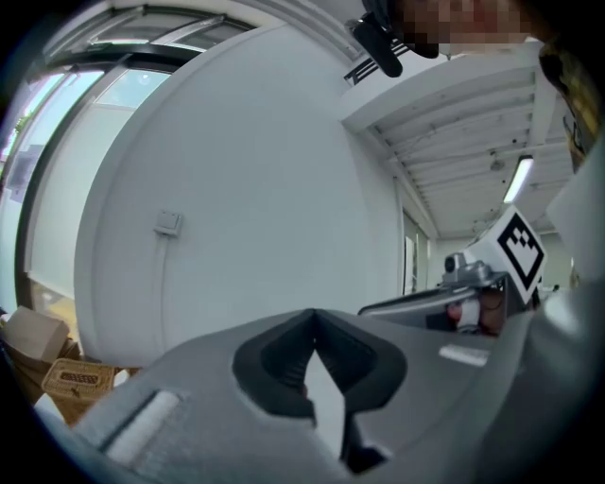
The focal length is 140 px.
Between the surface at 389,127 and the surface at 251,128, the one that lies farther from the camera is the surface at 389,127.
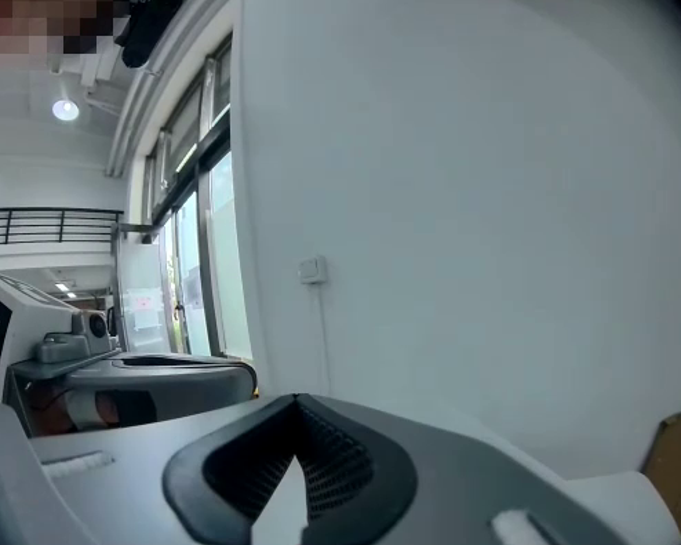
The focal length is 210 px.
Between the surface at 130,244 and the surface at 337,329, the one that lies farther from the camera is the surface at 130,244.
